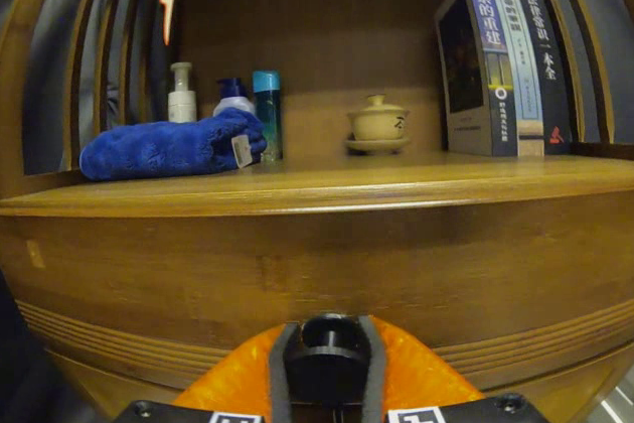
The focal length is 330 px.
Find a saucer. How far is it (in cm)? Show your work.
Pixel: (366, 145)
Endpoints: (347, 146), (405, 145)
Apparent size = sqrt((405 - 347)^2 + (146 - 145)^2) = 58 px
True size ≈ 8.0 cm
Distance from the camera = focal length * true size / apparent size = 330 * 8.0 / 58 = 45.5 cm
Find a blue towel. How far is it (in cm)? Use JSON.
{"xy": [161, 148], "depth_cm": 28.4}
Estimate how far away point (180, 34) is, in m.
0.520
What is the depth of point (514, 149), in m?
0.318
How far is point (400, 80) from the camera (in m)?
0.523
